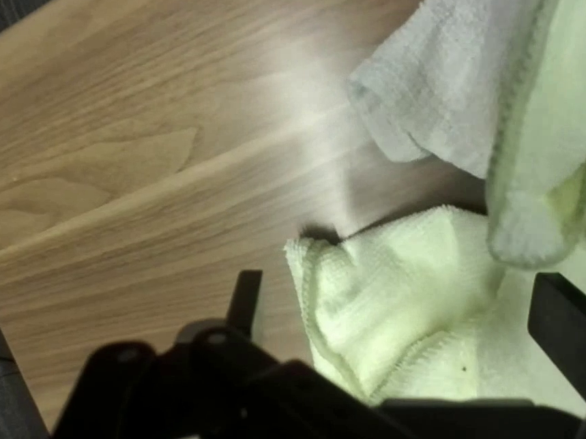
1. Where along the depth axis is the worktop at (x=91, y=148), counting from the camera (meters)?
0.274 m
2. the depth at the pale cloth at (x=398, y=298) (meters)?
0.225 m
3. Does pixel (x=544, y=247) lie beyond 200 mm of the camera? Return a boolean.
false
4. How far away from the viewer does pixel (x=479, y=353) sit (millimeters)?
184 mm
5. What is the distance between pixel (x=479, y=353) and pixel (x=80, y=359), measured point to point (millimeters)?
237 mm
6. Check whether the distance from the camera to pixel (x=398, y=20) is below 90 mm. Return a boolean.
false
